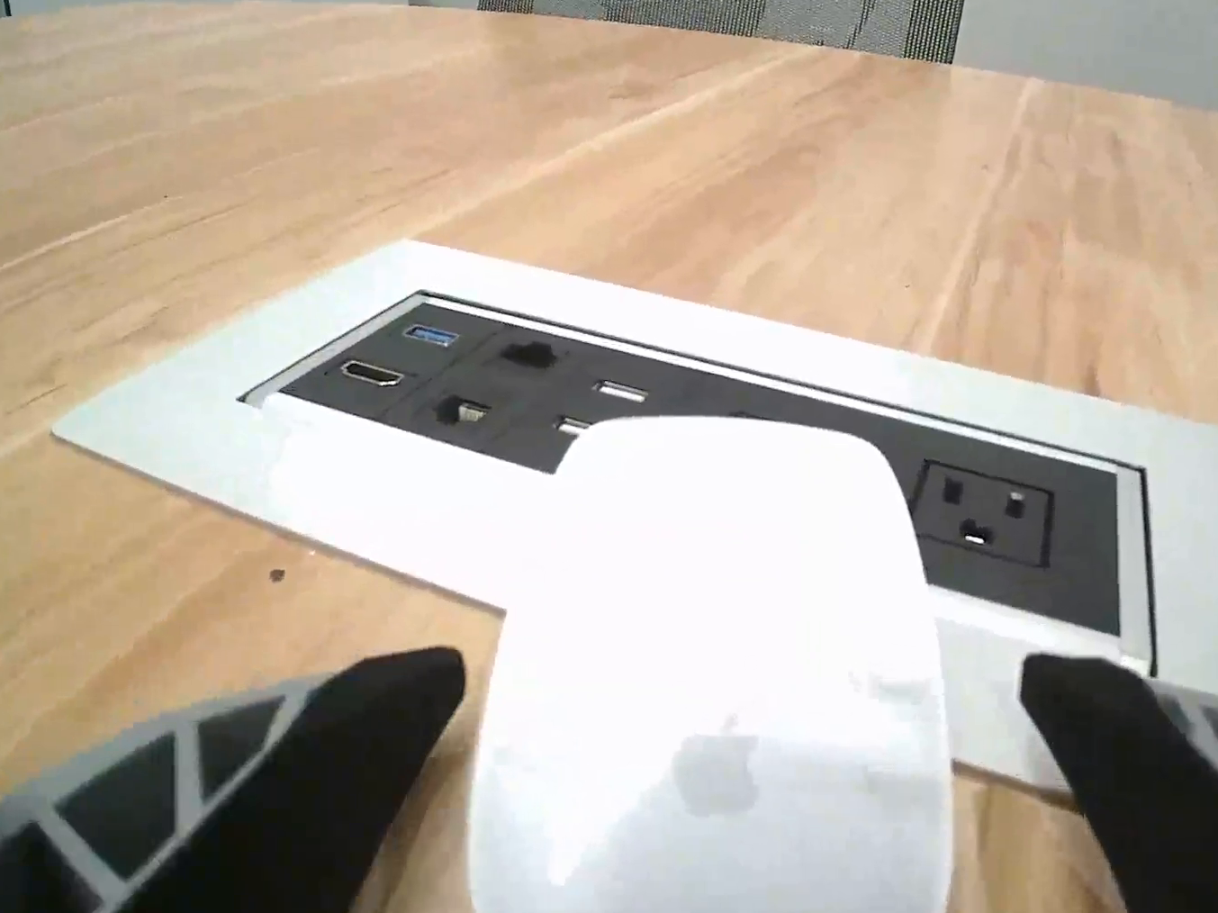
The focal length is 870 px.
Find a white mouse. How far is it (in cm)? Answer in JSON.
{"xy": [708, 836], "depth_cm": 9.4}
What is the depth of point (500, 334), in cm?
21.7
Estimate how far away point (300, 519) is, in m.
0.153
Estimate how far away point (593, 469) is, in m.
0.137
